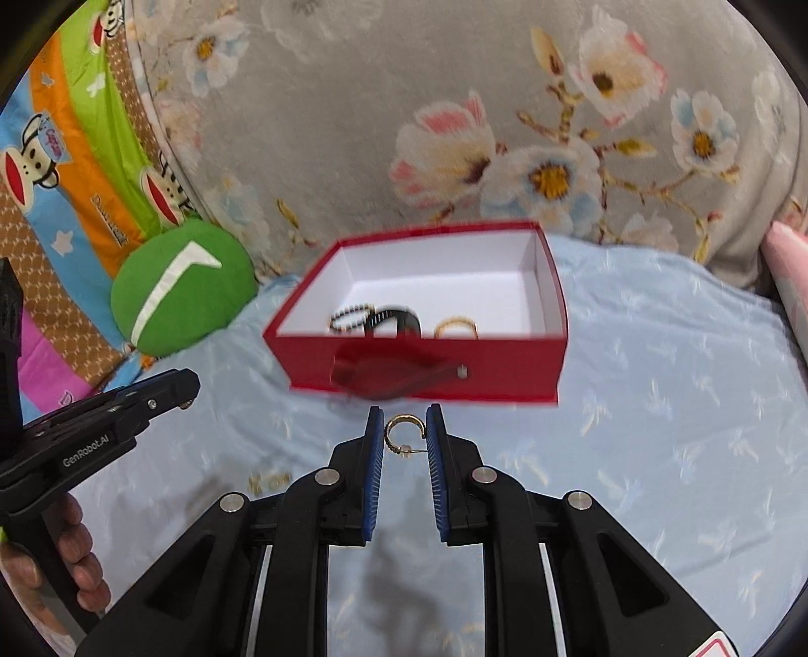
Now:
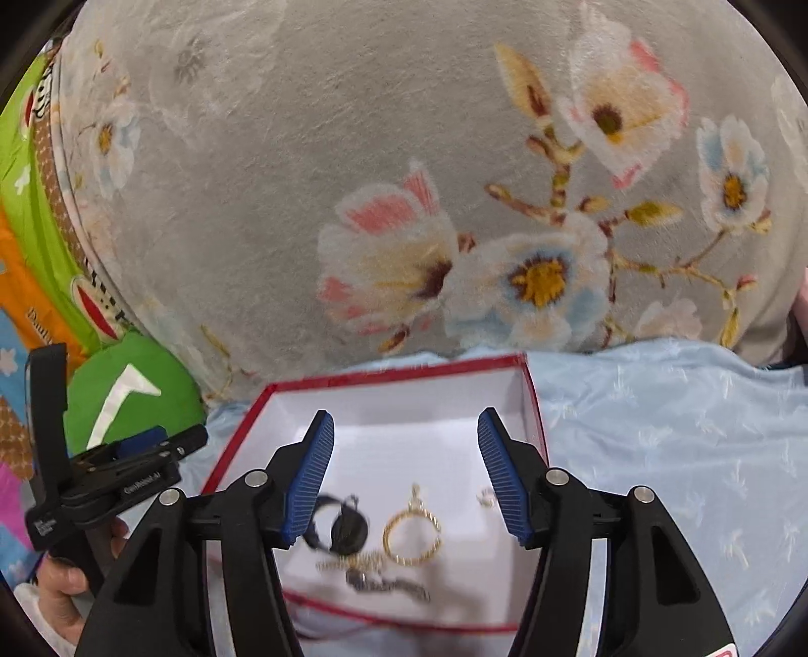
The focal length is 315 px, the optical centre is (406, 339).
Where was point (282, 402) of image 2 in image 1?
[346, 257]
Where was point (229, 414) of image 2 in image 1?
[282, 285]
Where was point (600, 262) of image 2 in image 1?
[594, 175]
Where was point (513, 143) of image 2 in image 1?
[537, 88]
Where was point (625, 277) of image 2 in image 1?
[613, 190]
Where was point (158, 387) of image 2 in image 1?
[218, 260]
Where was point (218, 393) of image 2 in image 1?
[274, 267]
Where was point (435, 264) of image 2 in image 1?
[478, 159]
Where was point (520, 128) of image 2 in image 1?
[543, 80]
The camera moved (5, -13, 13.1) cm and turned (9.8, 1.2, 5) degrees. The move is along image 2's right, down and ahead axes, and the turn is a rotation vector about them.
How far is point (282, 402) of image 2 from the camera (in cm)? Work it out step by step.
Match in image 1: (346, 257)
Lens distortion: too large to triangulate
Estimated depth ≈ 40.2 cm
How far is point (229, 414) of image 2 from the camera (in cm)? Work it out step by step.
Match in image 1: (282, 285)
Lens distortion: too large to triangulate
Estimated depth ≈ 52.2 cm
